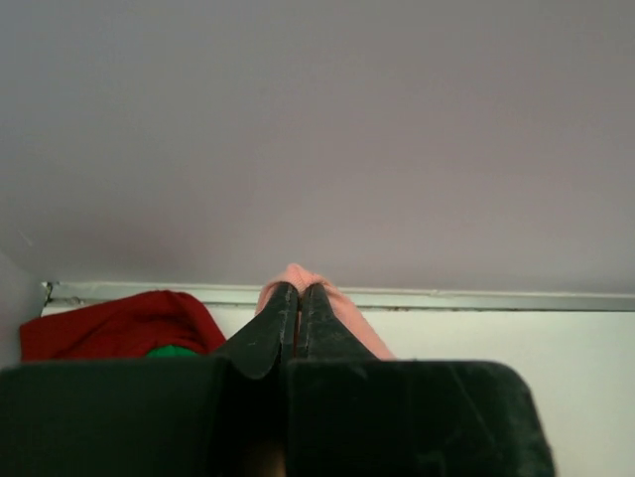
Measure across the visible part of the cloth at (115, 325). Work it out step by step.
True span ~ 26.9 cm
Edges: (19, 331), (213, 320)
Apparent span = sqrt((213 - 19)**2 + (331 - 320)**2) = 194 px
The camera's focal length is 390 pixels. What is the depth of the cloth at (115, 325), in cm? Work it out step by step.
Distance = focal length * true span / apparent span = 390 * 26.9 / 194 = 54.1 cm
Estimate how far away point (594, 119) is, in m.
0.343
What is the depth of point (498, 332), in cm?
62.1
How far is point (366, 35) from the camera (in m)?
0.276
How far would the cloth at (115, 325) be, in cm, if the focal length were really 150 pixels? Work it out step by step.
Distance = focal length * true span / apparent span = 150 * 26.9 / 194 = 20.8 cm
